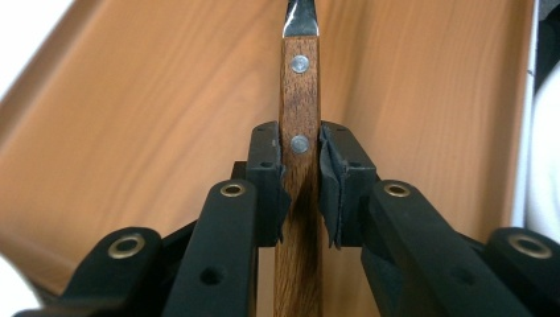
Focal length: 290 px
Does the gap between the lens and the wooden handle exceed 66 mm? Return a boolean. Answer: True
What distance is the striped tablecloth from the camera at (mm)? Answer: I don't see any striped tablecloth in this image.
